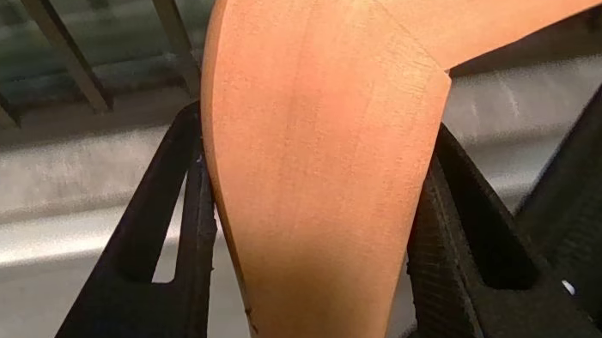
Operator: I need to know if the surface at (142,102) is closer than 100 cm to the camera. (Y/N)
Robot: Y
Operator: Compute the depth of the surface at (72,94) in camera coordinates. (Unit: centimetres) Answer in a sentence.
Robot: The surface at (72,94) lies at roughly 68.4 cm from the camera.
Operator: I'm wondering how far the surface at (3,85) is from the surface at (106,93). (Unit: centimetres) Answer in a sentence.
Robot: A string stretched from the surface at (106,93) to the surface at (3,85) would measure 12.4 cm.
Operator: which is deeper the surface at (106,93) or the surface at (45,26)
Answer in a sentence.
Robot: Between the surface at (106,93) and the surface at (45,26), the one lying at greater depth is the surface at (106,93).
